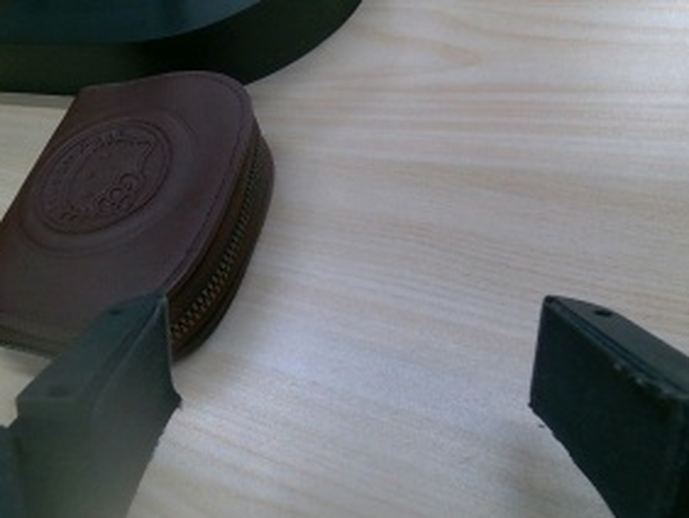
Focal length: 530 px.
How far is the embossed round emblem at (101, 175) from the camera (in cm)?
17.3
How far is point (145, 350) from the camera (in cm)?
8.3
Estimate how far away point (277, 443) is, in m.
0.144
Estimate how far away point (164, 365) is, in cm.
9.2
